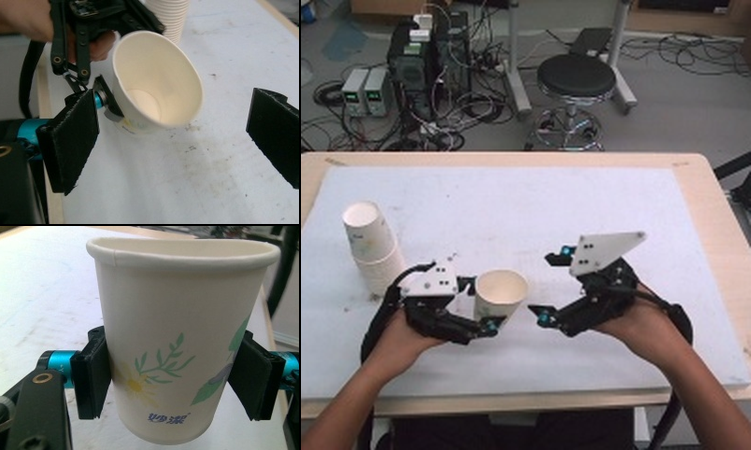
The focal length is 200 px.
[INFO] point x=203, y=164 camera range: 0.253 meters
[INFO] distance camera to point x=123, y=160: 0.248 meters
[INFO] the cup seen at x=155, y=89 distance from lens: 0.212 meters
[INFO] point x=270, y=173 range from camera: 0.253 meters
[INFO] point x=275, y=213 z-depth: 0.227 meters
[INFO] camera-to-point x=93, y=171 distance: 0.238 meters
